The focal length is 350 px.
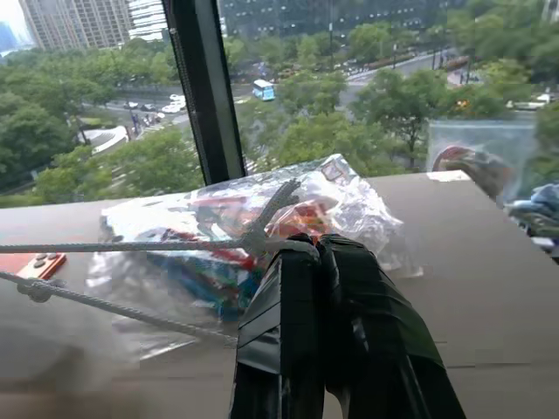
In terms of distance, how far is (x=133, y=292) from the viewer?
14.83 inches

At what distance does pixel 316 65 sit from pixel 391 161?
0.425 meters

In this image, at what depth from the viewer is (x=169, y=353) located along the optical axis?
316 millimetres

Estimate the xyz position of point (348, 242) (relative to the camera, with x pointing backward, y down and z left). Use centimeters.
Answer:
(-8.9, 0.8, -2.1)

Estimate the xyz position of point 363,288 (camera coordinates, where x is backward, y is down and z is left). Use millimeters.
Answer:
(-67, 15, -19)

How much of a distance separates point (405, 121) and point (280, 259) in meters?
1.211

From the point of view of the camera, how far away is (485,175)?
0.893 m

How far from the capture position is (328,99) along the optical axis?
45.39 inches

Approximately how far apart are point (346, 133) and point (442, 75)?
34.4cm

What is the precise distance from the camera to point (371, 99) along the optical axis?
3.725 ft

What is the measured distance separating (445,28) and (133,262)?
1.094 meters

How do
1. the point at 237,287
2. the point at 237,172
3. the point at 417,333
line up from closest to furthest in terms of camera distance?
the point at 417,333 → the point at 237,287 → the point at 237,172

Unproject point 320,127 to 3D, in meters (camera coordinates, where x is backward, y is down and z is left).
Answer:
(-1.202, -0.296, -0.185)

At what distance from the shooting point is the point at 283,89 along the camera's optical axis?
3.790 ft

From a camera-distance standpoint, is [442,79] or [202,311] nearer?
[202,311]

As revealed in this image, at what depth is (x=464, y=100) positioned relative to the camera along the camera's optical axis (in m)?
1.094

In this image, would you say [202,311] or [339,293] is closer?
[339,293]

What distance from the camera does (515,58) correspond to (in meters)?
1.017

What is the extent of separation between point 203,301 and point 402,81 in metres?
1.034

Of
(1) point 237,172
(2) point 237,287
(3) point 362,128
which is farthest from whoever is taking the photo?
(3) point 362,128

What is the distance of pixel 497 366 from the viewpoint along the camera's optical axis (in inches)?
10.52

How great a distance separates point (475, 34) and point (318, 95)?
0.493 meters

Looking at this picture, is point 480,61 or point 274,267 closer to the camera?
point 274,267
